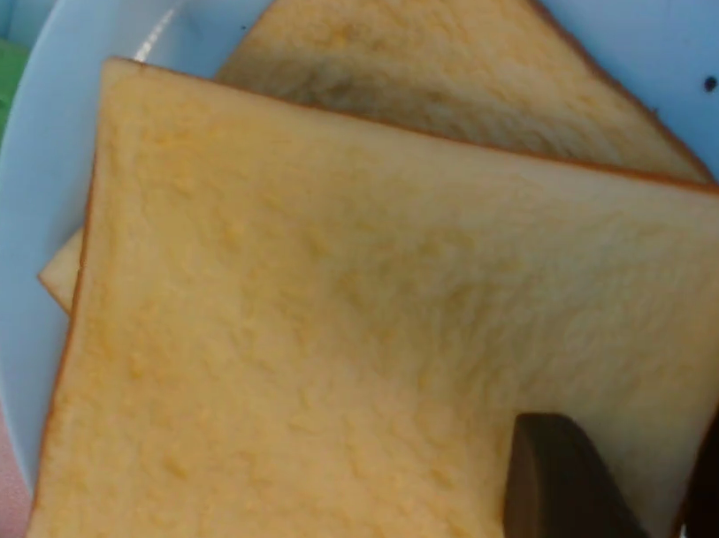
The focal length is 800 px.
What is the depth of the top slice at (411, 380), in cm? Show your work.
True size ≈ 10.5 cm
Endpoints: (71, 322), (706, 432)
Apparent size = √((706 - 71)² + (432 - 322)²) = 644 px
Depth = focal length × true size / apparent size = 800 × 10.5 / 644 = 13.0 cm
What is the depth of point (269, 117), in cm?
13.2
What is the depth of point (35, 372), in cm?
18.1
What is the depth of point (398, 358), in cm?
12.3
